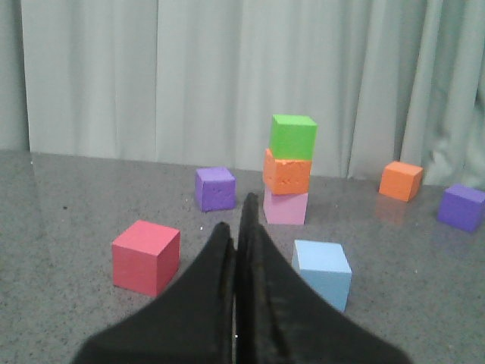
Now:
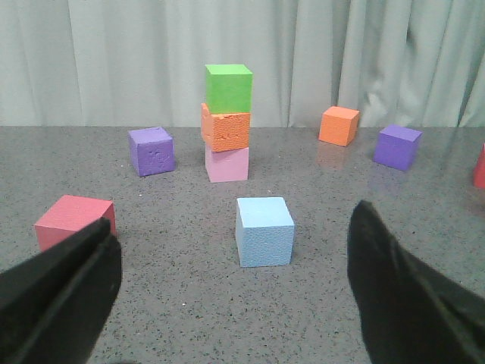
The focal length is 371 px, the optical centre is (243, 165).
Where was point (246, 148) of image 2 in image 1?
[305, 194]
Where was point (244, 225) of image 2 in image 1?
[301, 267]
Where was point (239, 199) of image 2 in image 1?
[296, 241]
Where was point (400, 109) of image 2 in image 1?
[467, 170]
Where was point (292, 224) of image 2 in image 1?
[349, 271]
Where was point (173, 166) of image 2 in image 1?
[233, 205]
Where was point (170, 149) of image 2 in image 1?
[232, 189]
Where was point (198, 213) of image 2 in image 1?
hidden
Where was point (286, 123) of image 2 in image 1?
[346, 173]
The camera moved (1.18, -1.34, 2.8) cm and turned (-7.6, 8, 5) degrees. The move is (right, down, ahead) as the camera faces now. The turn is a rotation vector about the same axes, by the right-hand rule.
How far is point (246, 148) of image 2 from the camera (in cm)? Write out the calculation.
Match in image 1: (305, 194)
Lens distortion: small
Without the rotation = (305, 194) rotated by (7.6, -8, -5) degrees = (253, 141)
Disparity in x = 253 - 246 = 7 px, too small to triangulate
Estimated depth: about 59.4 cm
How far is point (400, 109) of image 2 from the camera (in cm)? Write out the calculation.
Match in image 1: (467, 170)
Lens distortion: small
Without the rotation = (467, 170) rotated by (7.6, -8, -5) degrees = (401, 106)
Disparity in y = 106 - 109 = -3 px, too small to triangulate
Estimated depth: about 87.4 cm
